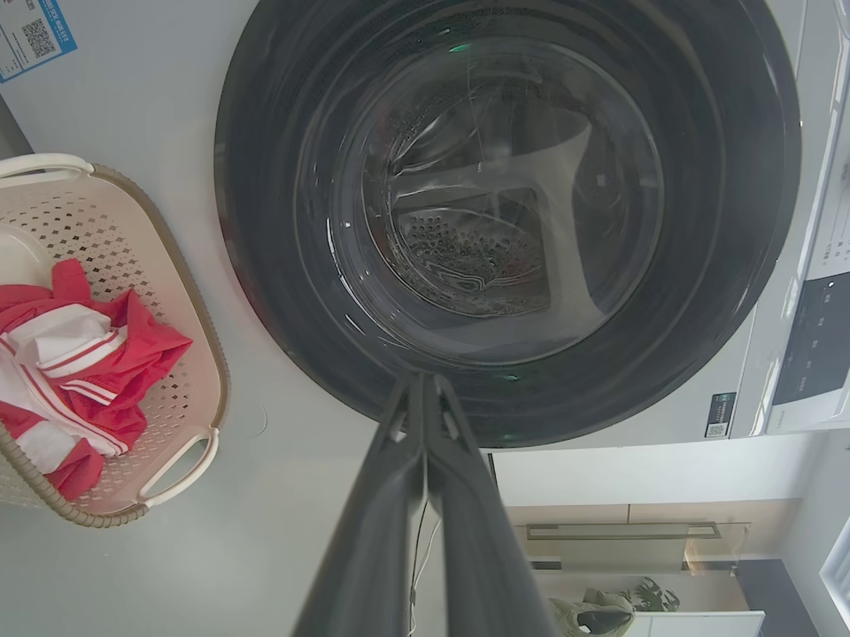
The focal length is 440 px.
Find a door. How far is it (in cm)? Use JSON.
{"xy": [274, 291], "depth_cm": 39.2}
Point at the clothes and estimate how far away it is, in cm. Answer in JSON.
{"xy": [142, 341], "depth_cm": 36.3}
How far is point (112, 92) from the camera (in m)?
0.354
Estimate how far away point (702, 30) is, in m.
0.276
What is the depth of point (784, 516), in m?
2.629
